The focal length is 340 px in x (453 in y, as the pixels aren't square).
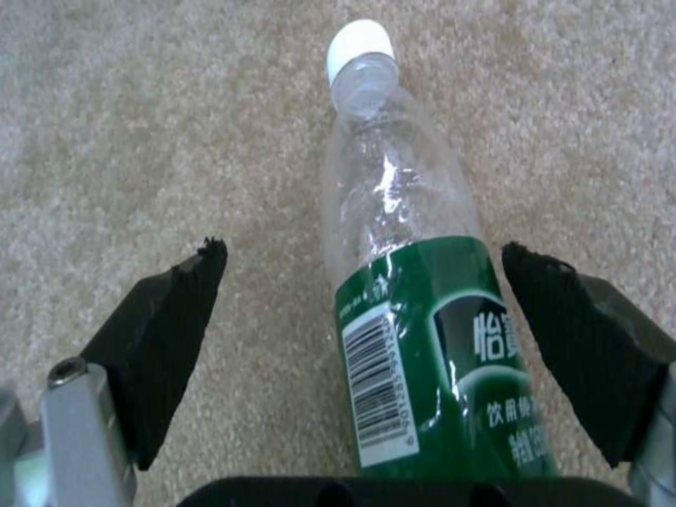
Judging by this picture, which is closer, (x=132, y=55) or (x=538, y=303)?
(x=538, y=303)

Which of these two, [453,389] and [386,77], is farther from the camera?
[386,77]

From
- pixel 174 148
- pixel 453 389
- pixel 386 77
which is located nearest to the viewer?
pixel 453 389

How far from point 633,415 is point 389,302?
58 millimetres

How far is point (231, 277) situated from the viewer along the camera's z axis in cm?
16.8

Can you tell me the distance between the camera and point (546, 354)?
4.03 inches

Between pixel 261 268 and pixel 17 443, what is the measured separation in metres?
0.106

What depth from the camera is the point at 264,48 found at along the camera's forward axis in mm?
198

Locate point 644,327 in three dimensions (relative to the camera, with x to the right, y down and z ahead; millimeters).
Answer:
(70, 12, 78)

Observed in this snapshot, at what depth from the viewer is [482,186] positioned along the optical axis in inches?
6.75

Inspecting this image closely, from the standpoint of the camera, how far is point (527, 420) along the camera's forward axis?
0.302ft

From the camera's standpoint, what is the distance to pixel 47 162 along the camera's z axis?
0.620 feet

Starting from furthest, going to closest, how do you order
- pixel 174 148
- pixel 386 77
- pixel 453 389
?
pixel 174 148 > pixel 386 77 > pixel 453 389

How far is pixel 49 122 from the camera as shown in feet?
0.640

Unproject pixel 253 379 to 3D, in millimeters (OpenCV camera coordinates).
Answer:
(-39, 42, 156)

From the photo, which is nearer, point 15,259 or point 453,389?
point 453,389

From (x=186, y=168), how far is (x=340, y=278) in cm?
11.3

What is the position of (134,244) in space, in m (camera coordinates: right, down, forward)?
(-0.105, -0.004, 0.174)

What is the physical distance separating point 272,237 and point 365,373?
88 mm

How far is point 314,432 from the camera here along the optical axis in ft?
0.489

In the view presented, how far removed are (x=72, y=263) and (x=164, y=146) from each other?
0.210 ft

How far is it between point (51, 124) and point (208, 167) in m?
0.098

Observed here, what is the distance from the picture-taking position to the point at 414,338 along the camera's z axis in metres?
0.095
